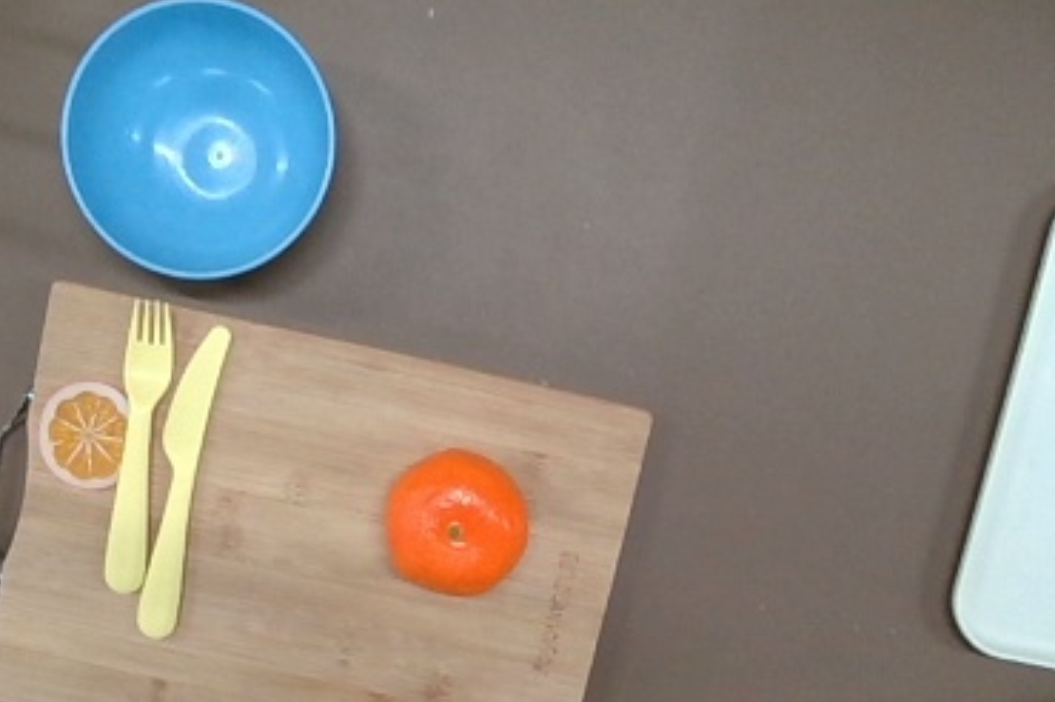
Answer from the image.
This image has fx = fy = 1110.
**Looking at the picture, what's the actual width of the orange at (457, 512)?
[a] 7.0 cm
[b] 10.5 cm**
a

